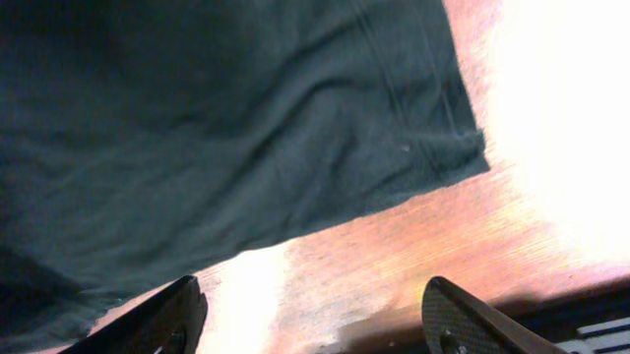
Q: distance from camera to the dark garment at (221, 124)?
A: about 196 millimeters
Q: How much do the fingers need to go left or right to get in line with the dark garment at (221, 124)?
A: left: 56 millimeters
